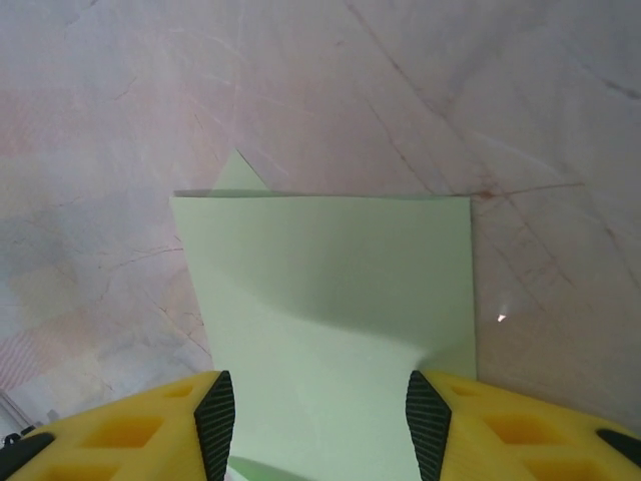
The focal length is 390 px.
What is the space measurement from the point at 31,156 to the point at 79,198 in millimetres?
44

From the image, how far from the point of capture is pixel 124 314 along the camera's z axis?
181 millimetres

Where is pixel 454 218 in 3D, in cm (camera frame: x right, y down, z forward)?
(2.6, -0.4, 7.5)

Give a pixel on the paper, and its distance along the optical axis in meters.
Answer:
(321, 282), 0.101 meters

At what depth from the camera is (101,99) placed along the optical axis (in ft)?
0.441

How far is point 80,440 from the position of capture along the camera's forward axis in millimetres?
62

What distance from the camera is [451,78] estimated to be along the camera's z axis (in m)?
0.067

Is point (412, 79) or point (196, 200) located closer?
point (412, 79)

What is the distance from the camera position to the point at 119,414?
0.070 m

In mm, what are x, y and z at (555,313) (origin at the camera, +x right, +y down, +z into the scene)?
(42, 13, 69)

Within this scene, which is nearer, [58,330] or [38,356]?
[58,330]

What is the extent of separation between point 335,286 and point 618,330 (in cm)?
5.7

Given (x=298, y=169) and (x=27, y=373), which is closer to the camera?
(x=298, y=169)

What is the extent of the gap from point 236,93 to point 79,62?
0.077 meters

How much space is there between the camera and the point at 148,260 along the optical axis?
5.95 inches

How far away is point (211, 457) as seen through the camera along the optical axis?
0.077 meters

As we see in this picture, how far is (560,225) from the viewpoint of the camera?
64 millimetres

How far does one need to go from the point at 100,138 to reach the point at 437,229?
12.7 centimetres
